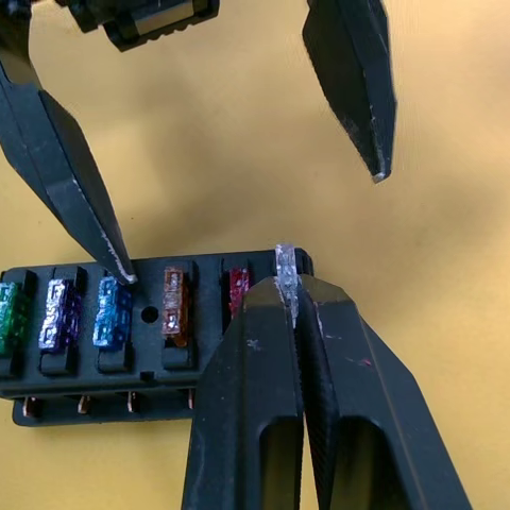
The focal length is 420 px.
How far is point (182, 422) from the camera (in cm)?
12.8
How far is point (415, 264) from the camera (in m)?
0.144
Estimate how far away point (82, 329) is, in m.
0.119
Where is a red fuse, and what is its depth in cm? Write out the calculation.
Pixel: (176, 292)
Opposite edges: (175, 268), (175, 343)
Size in the image = 343 − 268 = 75 px
True size ≈ 2.1 cm
Distance from the camera = focal length × true size / size in the image = 420 × 2.1 / 75 = 11.8 cm
